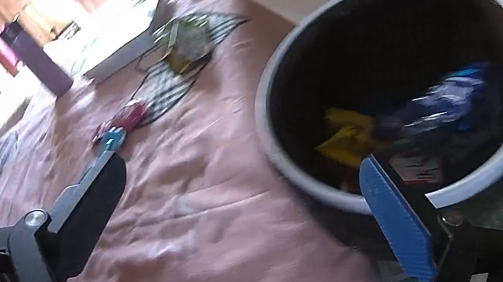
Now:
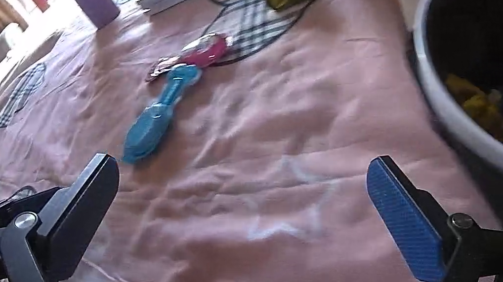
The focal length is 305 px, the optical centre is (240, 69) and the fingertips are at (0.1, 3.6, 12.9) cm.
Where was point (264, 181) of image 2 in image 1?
[161, 215]
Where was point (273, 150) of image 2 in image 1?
[168, 191]
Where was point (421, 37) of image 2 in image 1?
[264, 93]
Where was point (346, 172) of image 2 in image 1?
[213, 205]
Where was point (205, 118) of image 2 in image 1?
[128, 170]
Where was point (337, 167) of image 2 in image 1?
[207, 201]
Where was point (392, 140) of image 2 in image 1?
[243, 178]
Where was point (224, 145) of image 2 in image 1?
[137, 191]
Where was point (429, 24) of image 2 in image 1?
[278, 77]
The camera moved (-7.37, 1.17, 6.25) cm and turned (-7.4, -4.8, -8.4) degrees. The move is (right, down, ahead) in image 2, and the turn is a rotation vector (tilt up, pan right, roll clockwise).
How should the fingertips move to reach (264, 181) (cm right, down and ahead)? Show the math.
In image 1: (161, 215)
Lens distortion: too large to triangulate
Depth ≈ 17.7 cm
Right of the camera ≈ 1.4 cm
Down from the camera ≈ 6.8 cm
Offset = (right, down, depth) − fingertips = (1.4, 6.8, 17.7) − (0.1, 3.6, 12.9) = (1.3, 3.2, 4.8) cm
Between the fingers? no
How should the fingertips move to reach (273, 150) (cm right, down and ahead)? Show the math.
In image 1: (168, 191)
Lens distortion: too large to triangulate
Depth ≈ 19.0 cm
Right of the camera ≈ 2.2 cm
Down from the camera ≈ 5.2 cm
Offset = (right, down, depth) − fingertips = (2.2, 5.2, 19.0) − (0.1, 3.6, 12.9) = (2.1, 1.6, 6.1) cm
Between the fingers? no
